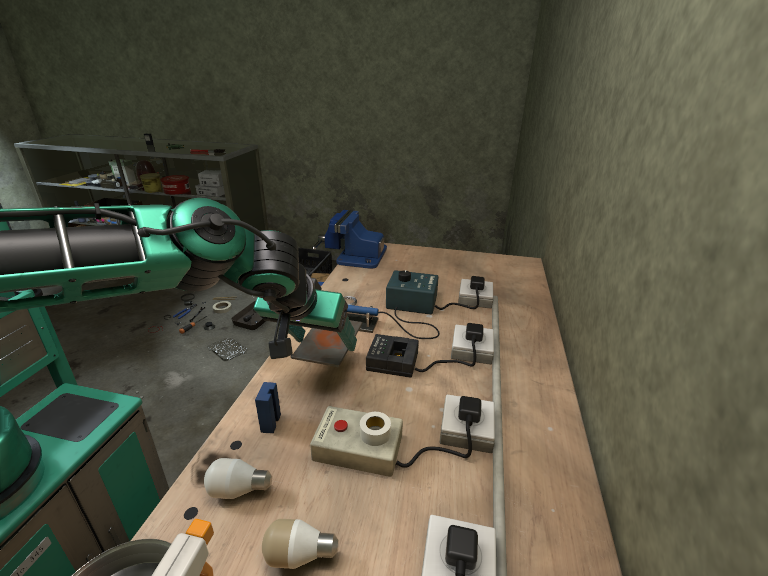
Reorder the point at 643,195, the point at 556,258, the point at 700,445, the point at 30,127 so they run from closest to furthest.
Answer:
the point at 700,445 < the point at 643,195 < the point at 556,258 < the point at 30,127

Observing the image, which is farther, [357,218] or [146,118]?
[146,118]

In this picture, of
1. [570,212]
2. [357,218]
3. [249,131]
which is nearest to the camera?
[570,212]

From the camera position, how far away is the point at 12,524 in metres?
0.673

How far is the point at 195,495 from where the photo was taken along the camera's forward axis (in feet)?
1.986

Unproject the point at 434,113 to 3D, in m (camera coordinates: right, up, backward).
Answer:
(0.327, 1.130, -2.726)

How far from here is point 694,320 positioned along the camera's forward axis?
43.3cm

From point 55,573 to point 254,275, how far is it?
0.744 meters

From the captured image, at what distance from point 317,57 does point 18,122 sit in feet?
8.167

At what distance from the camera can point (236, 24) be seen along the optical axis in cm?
273.7

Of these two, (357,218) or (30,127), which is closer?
(357,218)

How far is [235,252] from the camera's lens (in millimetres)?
455

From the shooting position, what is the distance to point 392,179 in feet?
9.805

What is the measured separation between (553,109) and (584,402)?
3.704 feet

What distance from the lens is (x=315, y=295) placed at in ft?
2.002

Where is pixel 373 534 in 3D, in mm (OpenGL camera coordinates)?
(-14, -328, -559)

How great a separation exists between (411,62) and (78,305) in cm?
263.7

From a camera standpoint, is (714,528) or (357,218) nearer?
(714,528)

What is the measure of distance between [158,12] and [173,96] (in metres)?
0.512

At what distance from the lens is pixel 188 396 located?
6.619ft

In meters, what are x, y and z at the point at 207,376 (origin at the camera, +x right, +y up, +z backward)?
(-0.900, -0.451, -2.145)

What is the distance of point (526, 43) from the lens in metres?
2.443

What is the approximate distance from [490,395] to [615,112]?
0.573 meters
